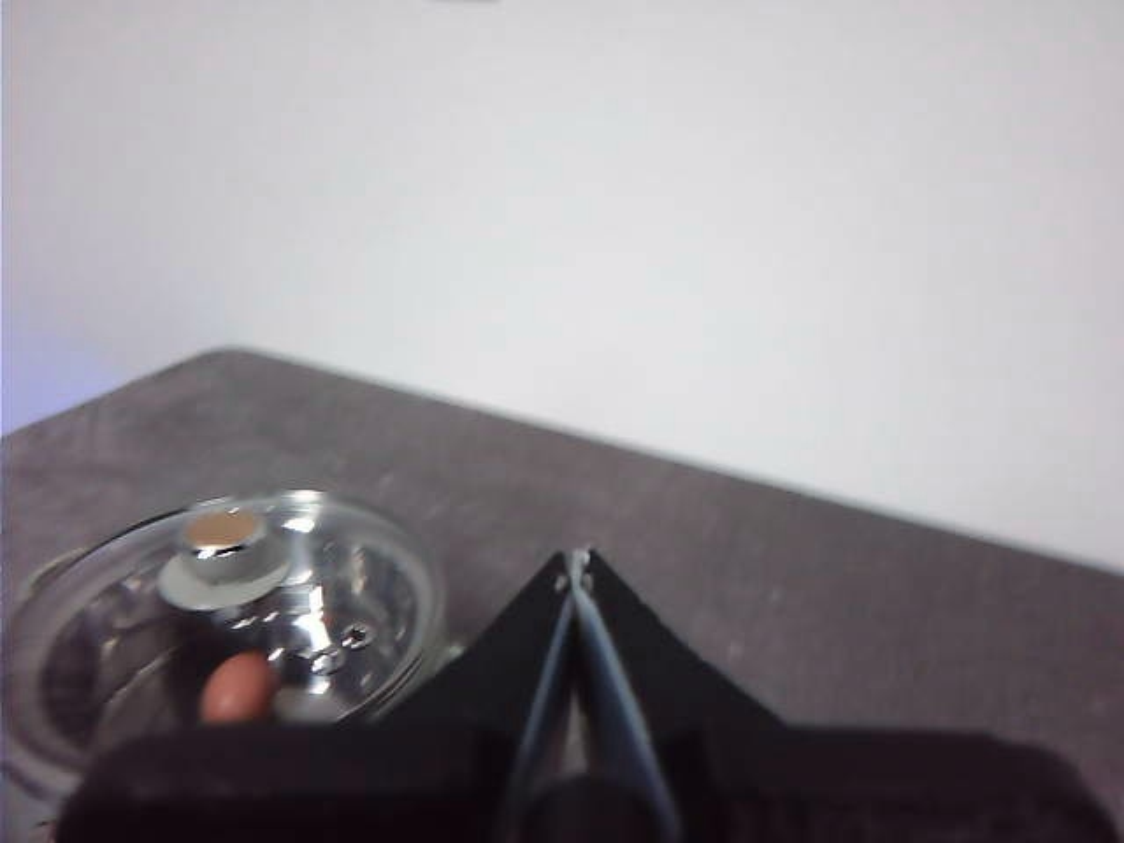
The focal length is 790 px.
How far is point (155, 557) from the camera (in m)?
0.525
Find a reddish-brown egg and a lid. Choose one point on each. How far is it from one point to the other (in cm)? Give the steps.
Reddish-brown egg: at (234, 689), depth ≈ 47.0 cm
Lid: at (334, 608), depth ≈ 54.9 cm
Offset in the image plane ≈ 4.5 cm
Depth offset = 54.9 − 47.0 = 7.9 cm
Total distance = √(offset in the image plane² + depth offset²) = √(4.5² + 7.9²) = 9.1 cm
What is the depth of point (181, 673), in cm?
53.8
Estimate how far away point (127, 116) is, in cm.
100.4
